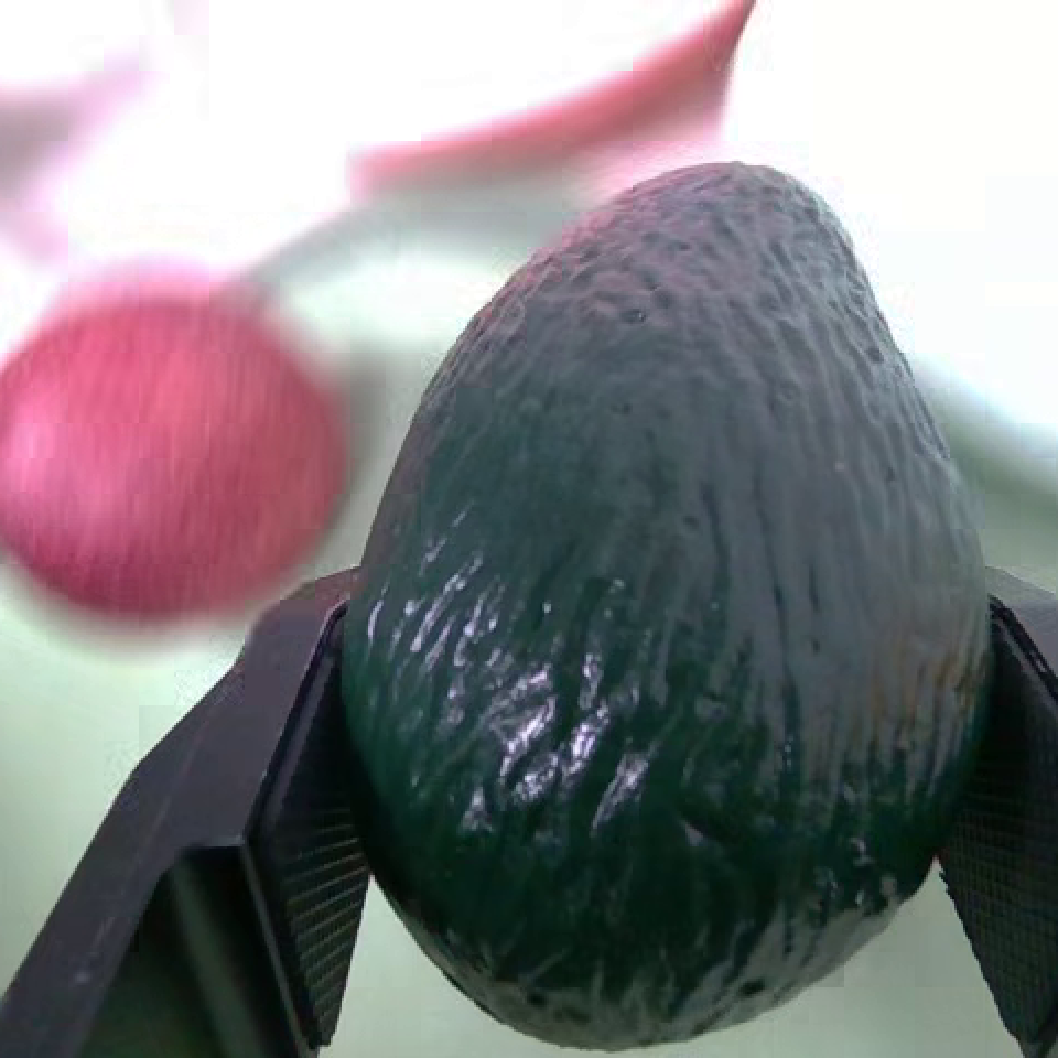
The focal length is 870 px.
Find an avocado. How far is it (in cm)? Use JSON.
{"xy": [666, 629], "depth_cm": 5.9}
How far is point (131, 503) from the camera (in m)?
0.124
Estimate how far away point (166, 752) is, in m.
0.063
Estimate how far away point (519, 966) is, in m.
0.063
